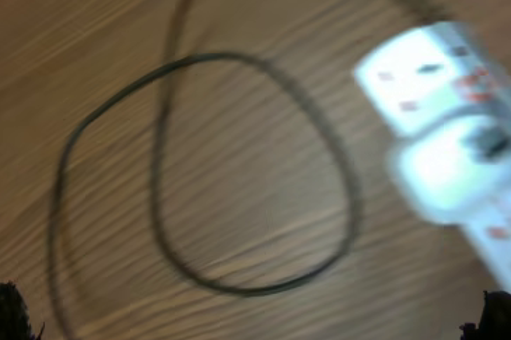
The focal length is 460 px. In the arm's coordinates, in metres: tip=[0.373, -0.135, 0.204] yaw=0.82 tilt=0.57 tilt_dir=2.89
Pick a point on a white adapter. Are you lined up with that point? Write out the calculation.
White adapter: pixel (490, 178)
Spot straight below the gripper: (359, 220)
Gap right in the picture ~ 0.070 m
Gap up in the picture ~ 0.028 m
Picture right, in the arm's axes = (cos(yaw), sin(yaw)) = (cos(0.82), sin(0.82)) = (0.682, 0.731)
Picture up, in the arm's axes = (-sin(yaw), cos(yaw)) = (-0.731, 0.682)
Move = gap right * picture right + gap up * picture up = 0.070 * (0.682, 0.731) + 0.028 * (-0.731, 0.682) = (0.027, 0.070) m
New position = tip + move = (0.373, -0.135) + (0.027, 0.070) = (0.400, -0.065) m
Length of the move = sqrt(0.027**2 + 0.070**2) = 0.075 m
Lined up (within 0.02 m)? 0.075 >= 0.02, so no
